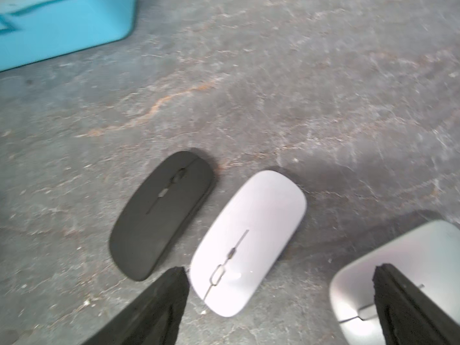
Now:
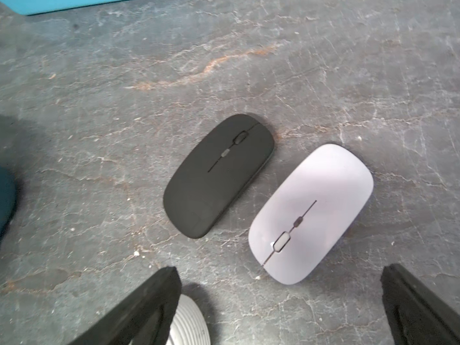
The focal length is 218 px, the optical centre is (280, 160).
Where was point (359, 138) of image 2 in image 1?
[295, 160]
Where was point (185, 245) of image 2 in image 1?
[133, 288]
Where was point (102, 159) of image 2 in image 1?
[54, 211]
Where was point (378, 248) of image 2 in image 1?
[316, 268]
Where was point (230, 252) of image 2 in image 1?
hidden
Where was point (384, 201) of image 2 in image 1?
[320, 219]
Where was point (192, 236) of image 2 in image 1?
[137, 279]
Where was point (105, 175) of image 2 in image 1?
[56, 226]
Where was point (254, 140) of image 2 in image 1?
[192, 176]
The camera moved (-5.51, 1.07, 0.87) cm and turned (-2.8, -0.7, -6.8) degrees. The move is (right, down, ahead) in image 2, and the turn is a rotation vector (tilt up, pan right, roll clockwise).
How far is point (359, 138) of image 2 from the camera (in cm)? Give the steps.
In image 1: (295, 160)
Lens distortion: small
With the camera's turn undone = (295, 160) rotated by (2.8, 0.7, 6.8) degrees = (298, 151)
Shift in x = 298 − 359 = -61 px
Pixels from centre = 298 − 280 = 18 px
Depth = (focal length × move right − pixels from centre × move ahead) ÷ shift = (218 × (-5.51) − 18 × 0.87) ÷ (-61) = (-1201.18 − 15.66) ÷ (-61) = -1216.84 ÷ (-61) = 19.9 cm
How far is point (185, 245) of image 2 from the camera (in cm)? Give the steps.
In image 1: (133, 288)
Lens distortion: small, but non-square pixels can throw off triangulation
Depth ≈ 18.9 cm
